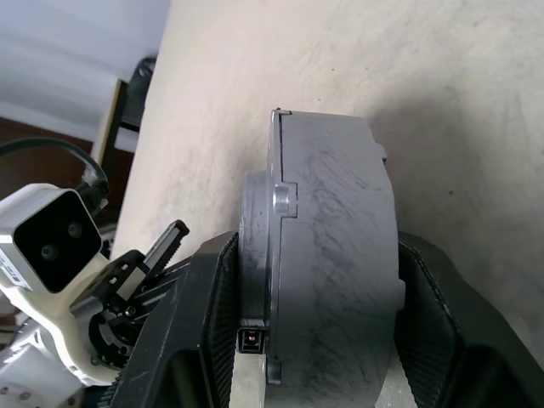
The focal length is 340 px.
How far does the grey motor housing near column 337, row 238 lie from the point of view of this shot (mm)? Use a full sentence.
The grey motor housing near column 337, row 238 lies at roughly 72 millimetres from the camera.
Of the two, the point at column 267, row 70 and the point at column 362, row 35, which is closest to the camera? Use a full sentence.
Comparing the point at column 267, row 70 and the point at column 362, row 35, the smaller distance from the camera belongs to the point at column 362, row 35.
When you look at this photo, can you tell me which of the two, the point at column 423, row 213 or the point at column 202, row 308, is positioned farther away from the camera that took it? Use a full sentence.
Of the point at column 423, row 213 and the point at column 202, row 308, the one sitting further away is the point at column 423, row 213.
Report the depth value at the point at column 17, row 333. [mm] Use a full sentence.
By my estimate, the point at column 17, row 333 is 198 millimetres from the camera.
I'd like the distance from the camera to the point at column 471, row 130. [mm] Use a full sentence.
The depth of the point at column 471, row 130 is 98 millimetres.
